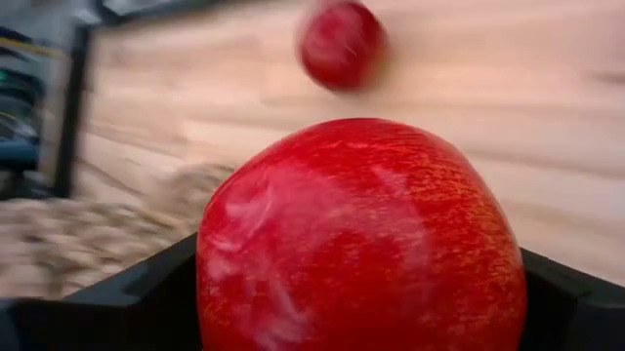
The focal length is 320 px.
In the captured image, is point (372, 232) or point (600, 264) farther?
point (600, 264)

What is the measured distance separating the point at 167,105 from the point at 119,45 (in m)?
0.254

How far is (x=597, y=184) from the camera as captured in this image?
0.554 ft

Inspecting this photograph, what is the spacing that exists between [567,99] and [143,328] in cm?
23.0

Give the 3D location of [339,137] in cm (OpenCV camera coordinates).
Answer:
(0.7, -0.9, 7.3)

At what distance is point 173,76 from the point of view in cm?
46.7

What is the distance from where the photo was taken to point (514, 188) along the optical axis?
0.192 m

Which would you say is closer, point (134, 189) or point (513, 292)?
point (513, 292)

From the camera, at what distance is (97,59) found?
656 mm

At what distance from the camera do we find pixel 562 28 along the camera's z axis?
18.6 centimetres

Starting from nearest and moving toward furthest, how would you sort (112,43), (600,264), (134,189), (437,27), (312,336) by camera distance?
(312,336), (600,264), (437,27), (134,189), (112,43)

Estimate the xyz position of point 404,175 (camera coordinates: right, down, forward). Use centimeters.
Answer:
(2.0, 0.0, 6.6)

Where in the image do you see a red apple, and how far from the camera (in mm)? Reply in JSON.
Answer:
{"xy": [362, 234], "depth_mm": 60}

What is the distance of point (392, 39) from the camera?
0.833 feet

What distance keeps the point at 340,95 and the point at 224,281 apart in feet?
0.782

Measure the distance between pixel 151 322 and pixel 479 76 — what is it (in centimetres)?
23.0

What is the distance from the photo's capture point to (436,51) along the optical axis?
231 mm

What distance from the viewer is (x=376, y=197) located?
0.063m
